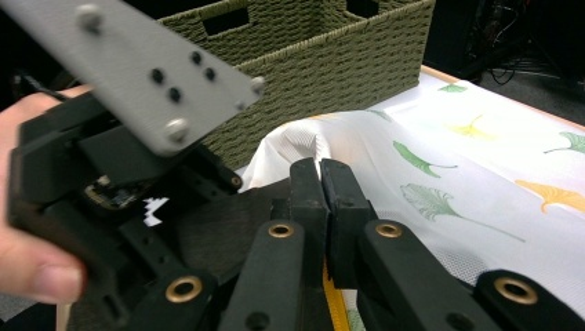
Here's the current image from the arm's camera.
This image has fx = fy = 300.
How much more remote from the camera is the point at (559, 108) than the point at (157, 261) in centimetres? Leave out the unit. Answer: 112.4
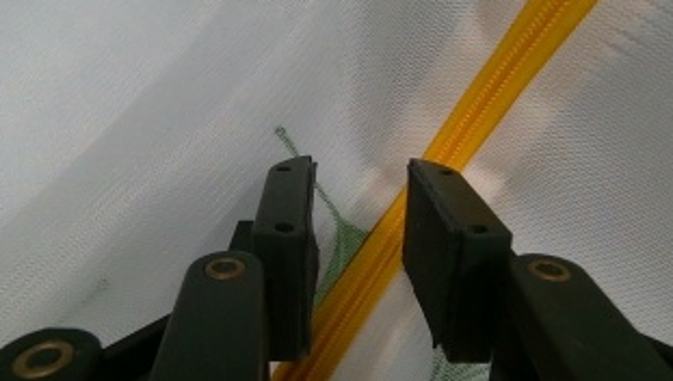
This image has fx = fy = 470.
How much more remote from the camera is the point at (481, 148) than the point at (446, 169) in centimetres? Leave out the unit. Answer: 2.1
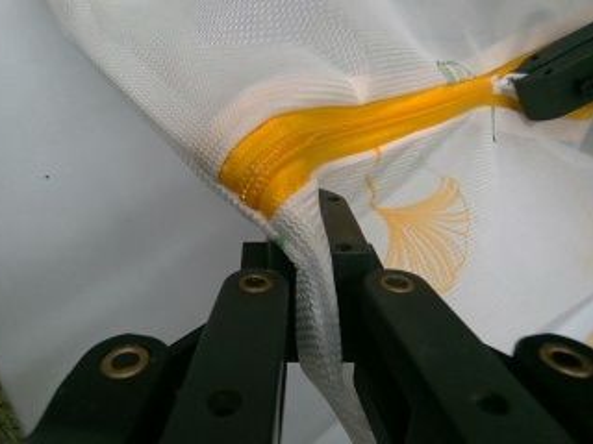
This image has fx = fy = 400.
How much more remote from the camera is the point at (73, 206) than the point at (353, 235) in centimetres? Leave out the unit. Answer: 5.8
